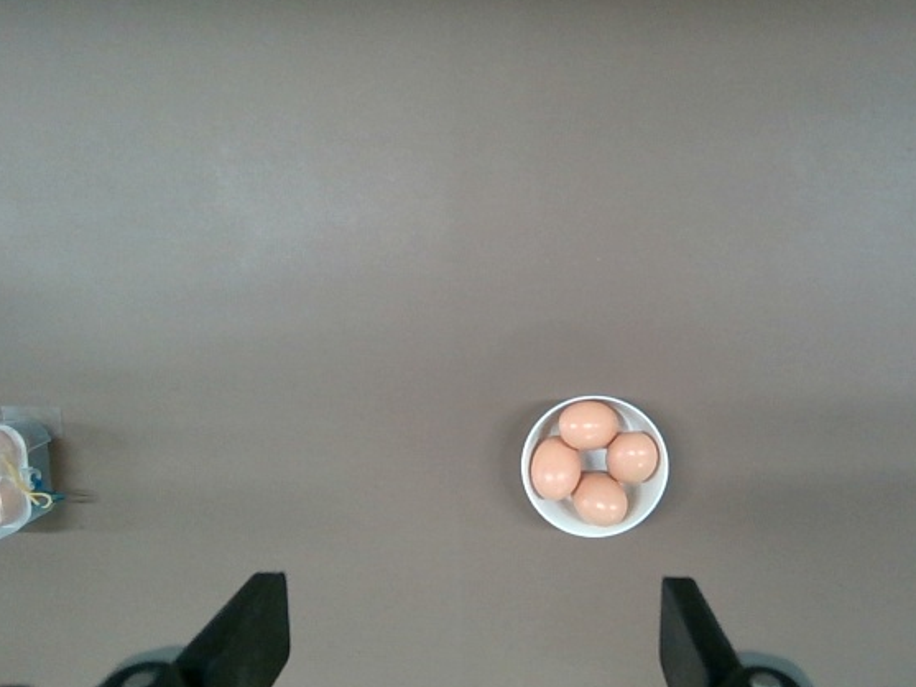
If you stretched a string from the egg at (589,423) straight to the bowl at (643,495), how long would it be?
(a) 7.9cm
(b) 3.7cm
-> a
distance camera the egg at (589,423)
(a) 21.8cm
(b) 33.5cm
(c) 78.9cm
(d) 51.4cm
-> d
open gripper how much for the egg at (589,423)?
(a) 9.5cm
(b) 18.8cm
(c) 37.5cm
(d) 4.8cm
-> d
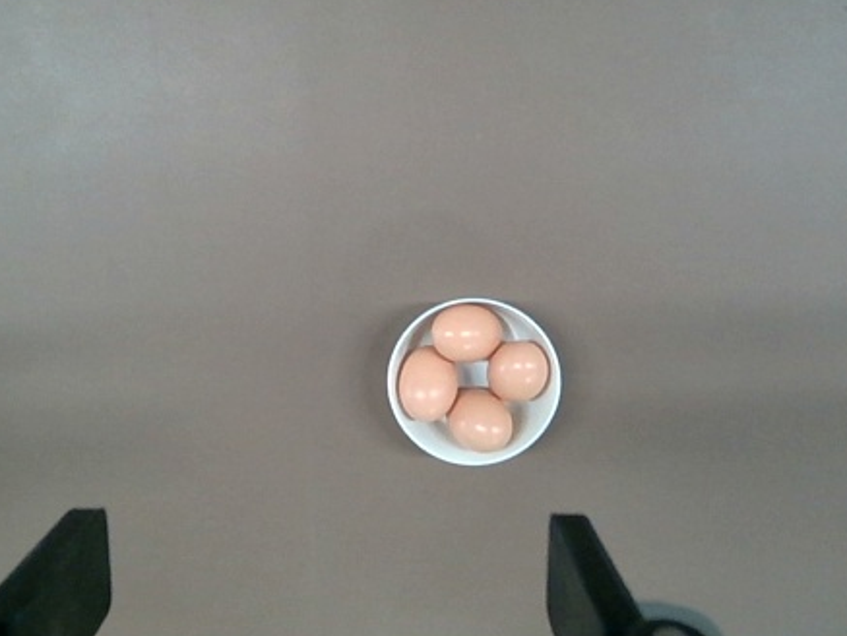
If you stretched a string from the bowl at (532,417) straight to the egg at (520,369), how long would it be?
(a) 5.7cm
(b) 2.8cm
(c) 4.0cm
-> c
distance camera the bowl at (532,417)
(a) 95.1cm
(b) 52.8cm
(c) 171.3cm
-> b
